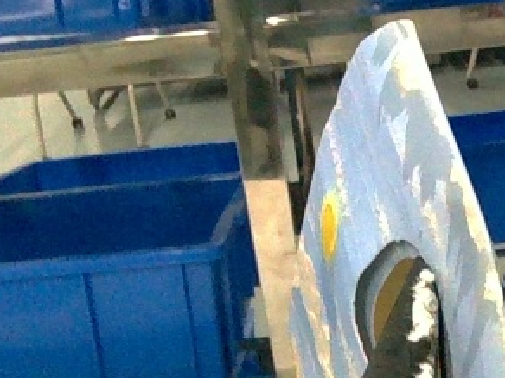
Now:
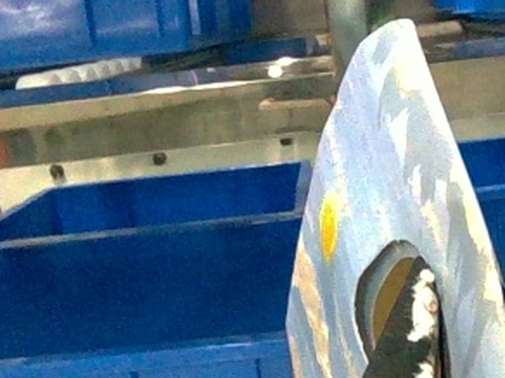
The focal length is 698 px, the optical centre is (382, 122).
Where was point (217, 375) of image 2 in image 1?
[151, 277]
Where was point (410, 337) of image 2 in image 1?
on the gripper
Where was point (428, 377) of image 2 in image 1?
on the gripper
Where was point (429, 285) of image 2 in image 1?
on the gripper
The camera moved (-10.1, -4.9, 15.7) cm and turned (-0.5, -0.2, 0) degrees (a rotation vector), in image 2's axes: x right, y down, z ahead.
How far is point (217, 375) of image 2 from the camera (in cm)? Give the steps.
Match in image 1: (151, 277)
Lens distortion: small
With the camera's turn undone = (151, 277) rotated by (0.5, 0.2, 0) degrees = (154, 270)
Disparity in y = 270 - 375 = -105 px
Pixels from centre = 270 - 122 = 148 px
Depth = (focal length * move down - pixels from centre * move ahead) / disparity = (698 * (-4.9) - 148 * 15.7) / (-105) = (-3420.2 - 2323.6) / (-105) = -5743.8 / (-105) = 54.7 cm
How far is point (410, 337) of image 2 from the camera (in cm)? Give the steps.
Match in image 1: it moves with the camera, so can't triangulate
Depth by eye: about 7.7 cm
